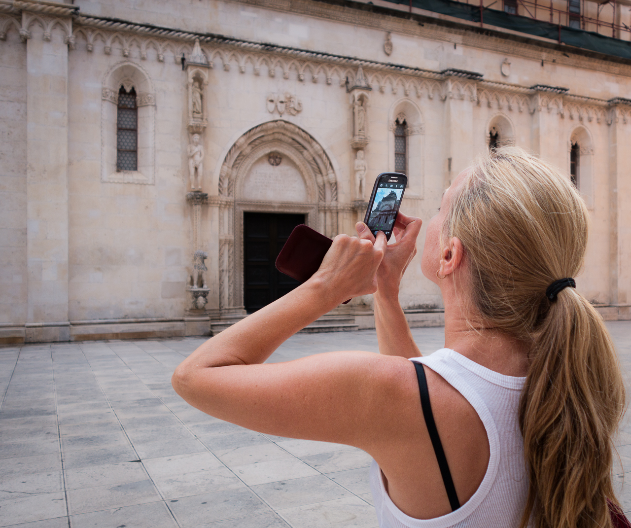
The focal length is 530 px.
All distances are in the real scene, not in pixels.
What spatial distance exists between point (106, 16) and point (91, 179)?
12.6 ft

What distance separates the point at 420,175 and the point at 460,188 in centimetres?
1519

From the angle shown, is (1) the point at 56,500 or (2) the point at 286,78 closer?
(1) the point at 56,500

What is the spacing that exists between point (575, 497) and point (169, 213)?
12905mm

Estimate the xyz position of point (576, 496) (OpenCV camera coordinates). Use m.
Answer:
(0.50, 0.45, 1.01)

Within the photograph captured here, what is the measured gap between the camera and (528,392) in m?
1.02

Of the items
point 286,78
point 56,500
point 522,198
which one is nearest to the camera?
point 522,198

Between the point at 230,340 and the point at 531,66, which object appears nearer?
the point at 230,340

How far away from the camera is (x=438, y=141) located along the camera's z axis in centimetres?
1616

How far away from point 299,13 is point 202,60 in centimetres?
321

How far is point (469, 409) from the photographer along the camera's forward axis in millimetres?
1012

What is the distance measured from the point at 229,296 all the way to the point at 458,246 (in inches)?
504

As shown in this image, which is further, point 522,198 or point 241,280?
point 241,280

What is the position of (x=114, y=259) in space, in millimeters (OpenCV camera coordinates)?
(-4785, -105, 12562)

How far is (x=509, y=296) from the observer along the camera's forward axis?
3.54 ft

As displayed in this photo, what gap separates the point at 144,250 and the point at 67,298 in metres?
2.03

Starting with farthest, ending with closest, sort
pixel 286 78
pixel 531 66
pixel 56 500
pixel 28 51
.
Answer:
pixel 531 66 > pixel 286 78 > pixel 28 51 > pixel 56 500

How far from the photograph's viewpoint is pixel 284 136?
14469 millimetres

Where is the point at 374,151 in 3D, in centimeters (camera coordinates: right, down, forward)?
(172, -327, 1532)

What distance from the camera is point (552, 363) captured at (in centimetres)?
101

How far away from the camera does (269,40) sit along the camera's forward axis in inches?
553

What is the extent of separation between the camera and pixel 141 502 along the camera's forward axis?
137 inches

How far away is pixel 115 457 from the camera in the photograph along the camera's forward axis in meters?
4.36
